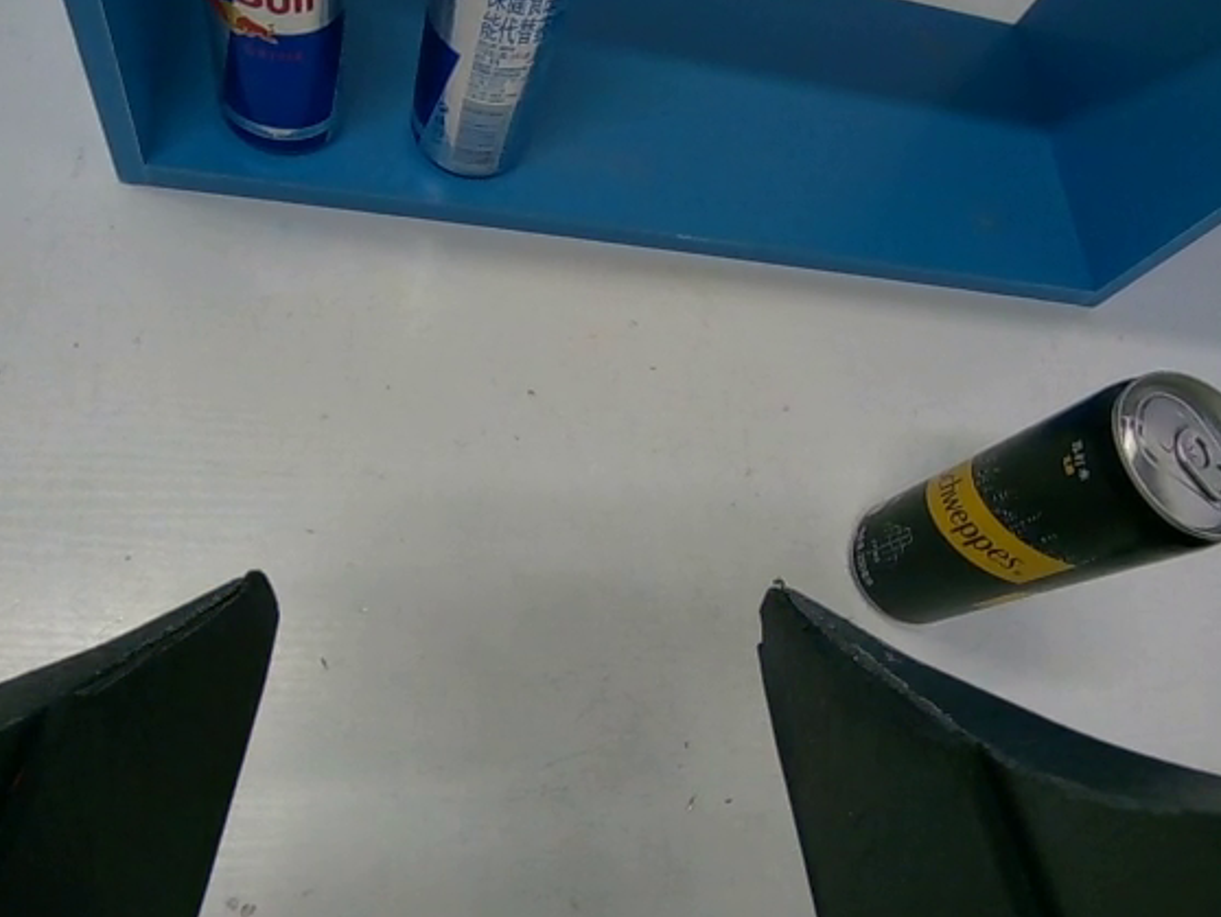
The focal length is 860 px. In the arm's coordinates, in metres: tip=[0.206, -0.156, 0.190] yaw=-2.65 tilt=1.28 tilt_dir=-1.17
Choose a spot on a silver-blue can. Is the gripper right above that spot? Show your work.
Silver-blue can: pixel (491, 20)
Going straight down, the gripper lands at: (389, 729)
Error right in the picture ~ 0.006 m
Error up in the picture ~ 0.237 m
Picture right, in the arm's axes = (cos(yaw), sin(yaw)) = (cos(-2.65), sin(-2.65)) = (-0.882, -0.472)
Picture up, in the arm's axes = (-sin(yaw), cos(yaw)) = (0.472, -0.882)
Move = error right * picture right + error up * picture up = 0.006 * (-0.882, -0.472) + 0.237 * (0.472, -0.882) = (0.107, -0.212) m
New position = tip + move = (0.206, -0.156) + (0.107, -0.212) = (0.313, -0.368) m
Length of the move = sqrt(0.107**2 + (-0.212)**2) = 0.237 m
Lined up (within 0.02 m)? 0.237 >= 0.02, so no
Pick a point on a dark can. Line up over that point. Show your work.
Dark can: pixel (1128, 480)
Going straight down, the gripper lands at: (389, 729)
Error right in the picture ~ 0.191 m
Error up in the picture ~ 0.061 m
Picture right, in the arm's axes = (cos(yaw), sin(yaw)) = (cos(-2.65), sin(-2.65)) = (-0.882, -0.472)
Picture up, in the arm's axes = (-sin(yaw), cos(yaw)) = (0.472, -0.882)
Move = error right * picture right + error up * picture up = 0.191 * (-0.882, -0.472) + 0.061 * (0.472, -0.882) = (-0.140, -0.144) m
New position = tip + move = (0.206, -0.156) + (-0.140, -0.144) = (0.066, -0.300) m
Length of the move = sqrt((-0.140)**2 + (-0.144)**2) = 0.201 m
Lined up to begin with (within 0.02 m)? 0.201 >= 0.02, so no
